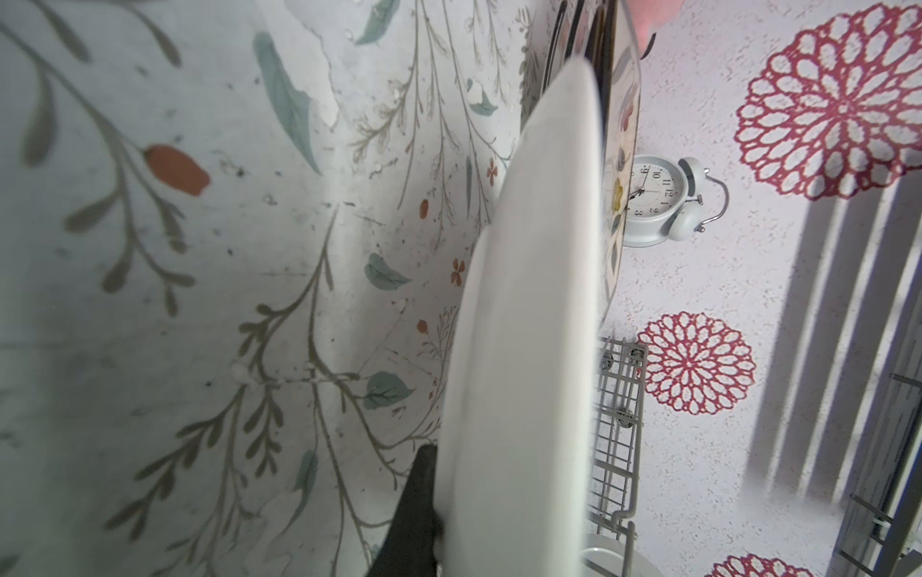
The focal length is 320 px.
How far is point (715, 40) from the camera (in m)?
0.458
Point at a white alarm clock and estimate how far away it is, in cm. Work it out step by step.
Position in the image: (664, 211)
Endpoints: (675, 240), (680, 160)
Size in the image = sqrt((680 - 675)^2 + (240 - 160)^2) = 80 px
Real size: about 10.5 cm
Depth = focal length * real size / size in the image = 320 * 10.5 / 80 = 42.0 cm
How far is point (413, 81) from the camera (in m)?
0.124
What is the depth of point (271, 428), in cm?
9.0
